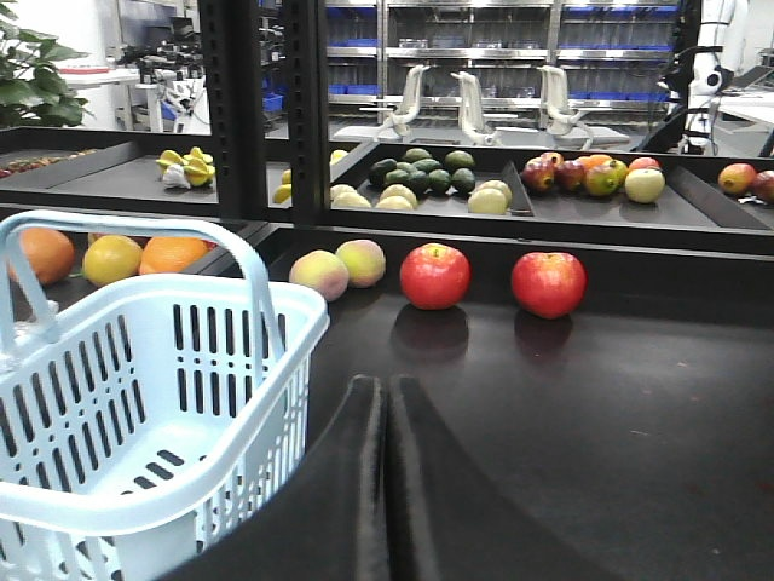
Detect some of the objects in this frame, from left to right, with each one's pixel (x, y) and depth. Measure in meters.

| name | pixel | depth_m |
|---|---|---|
| orange fruit | [51, 254] | 0.883 |
| white plastic basket | [144, 420] | 0.557 |
| orange fruit | [160, 254] | 0.845 |
| peach | [319, 270] | 0.811 |
| peach | [363, 258] | 0.877 |
| green avocado | [377, 172] | 1.466 |
| green avocado | [400, 177] | 1.410 |
| green avocado | [411, 155] | 1.636 |
| green avocado | [425, 165] | 1.521 |
| red apple | [433, 276] | 0.794 |
| green avocado | [439, 180] | 1.415 |
| green avocado | [455, 160] | 1.602 |
| green avocado | [463, 180] | 1.413 |
| red apple | [537, 176] | 1.425 |
| red apple | [548, 286] | 0.778 |
| red apple | [569, 174] | 1.443 |
| red apple | [645, 161] | 1.506 |
| red apple | [735, 179] | 1.418 |
| red apple | [762, 185] | 1.369 |

